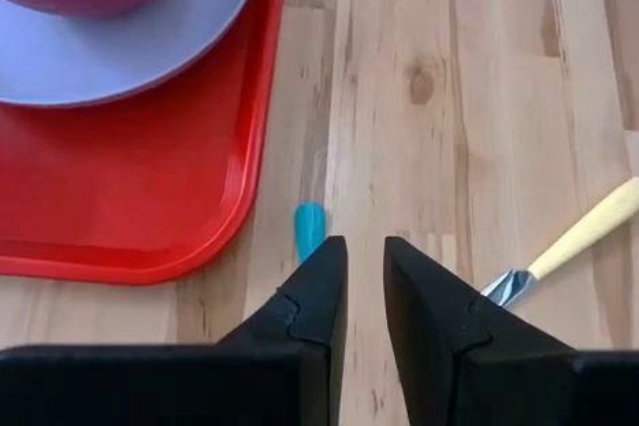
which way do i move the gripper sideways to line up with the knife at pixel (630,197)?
right

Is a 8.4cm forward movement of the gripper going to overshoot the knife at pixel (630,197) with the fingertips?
no

